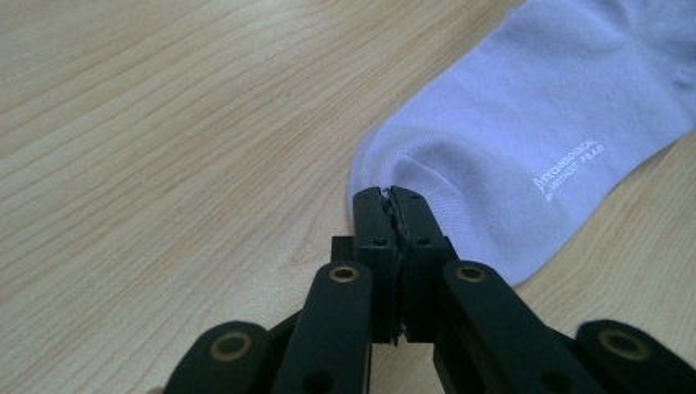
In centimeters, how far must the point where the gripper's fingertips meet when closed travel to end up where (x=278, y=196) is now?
4.7

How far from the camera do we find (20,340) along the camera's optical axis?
0.116 m

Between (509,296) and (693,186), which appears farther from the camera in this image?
(693,186)

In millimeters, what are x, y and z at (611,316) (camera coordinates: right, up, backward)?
(97, -44, -131)

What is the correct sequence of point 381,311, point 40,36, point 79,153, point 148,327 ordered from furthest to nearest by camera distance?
point 40,36, point 79,153, point 148,327, point 381,311

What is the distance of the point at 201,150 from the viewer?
147 mm

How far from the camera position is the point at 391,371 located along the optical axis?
119 mm

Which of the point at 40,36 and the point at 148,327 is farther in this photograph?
the point at 40,36

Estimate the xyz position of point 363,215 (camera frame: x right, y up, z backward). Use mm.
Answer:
(4, -5, -90)

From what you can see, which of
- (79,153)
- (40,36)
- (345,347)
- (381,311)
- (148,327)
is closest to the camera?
(345,347)

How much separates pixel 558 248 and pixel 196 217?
0.451 feet

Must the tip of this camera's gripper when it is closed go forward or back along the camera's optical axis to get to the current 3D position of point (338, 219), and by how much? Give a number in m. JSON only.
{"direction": "forward", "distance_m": 0.025}

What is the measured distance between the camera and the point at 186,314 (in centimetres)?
12.2

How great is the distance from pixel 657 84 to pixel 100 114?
0.809 ft

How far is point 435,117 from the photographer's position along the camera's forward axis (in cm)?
14.3

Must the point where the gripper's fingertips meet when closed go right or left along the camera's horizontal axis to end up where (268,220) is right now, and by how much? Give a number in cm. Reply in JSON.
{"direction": "left", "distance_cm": 4.0}

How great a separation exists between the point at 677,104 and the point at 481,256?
0.130 meters

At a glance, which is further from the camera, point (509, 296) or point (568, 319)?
point (568, 319)

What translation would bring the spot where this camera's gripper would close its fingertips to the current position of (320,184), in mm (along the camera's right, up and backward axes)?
(-21, 13, -31)

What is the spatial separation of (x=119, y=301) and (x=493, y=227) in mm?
131

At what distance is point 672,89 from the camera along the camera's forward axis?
16.3 centimetres

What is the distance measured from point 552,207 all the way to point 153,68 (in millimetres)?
179

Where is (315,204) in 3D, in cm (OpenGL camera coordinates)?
(-1.3, -0.3, -14.1)

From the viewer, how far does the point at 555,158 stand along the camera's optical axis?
0.144 meters

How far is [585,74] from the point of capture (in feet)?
0.522

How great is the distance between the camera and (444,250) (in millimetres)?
74

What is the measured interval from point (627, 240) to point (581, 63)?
8.0cm
